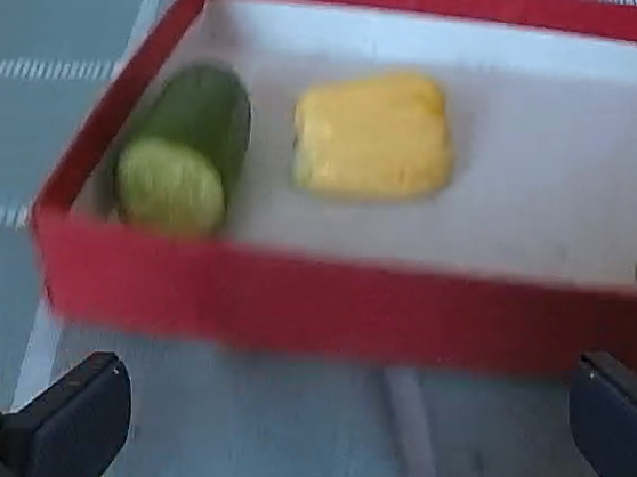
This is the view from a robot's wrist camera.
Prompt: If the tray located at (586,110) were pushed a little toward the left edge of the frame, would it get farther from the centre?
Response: No

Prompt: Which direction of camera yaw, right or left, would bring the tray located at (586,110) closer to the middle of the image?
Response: Right

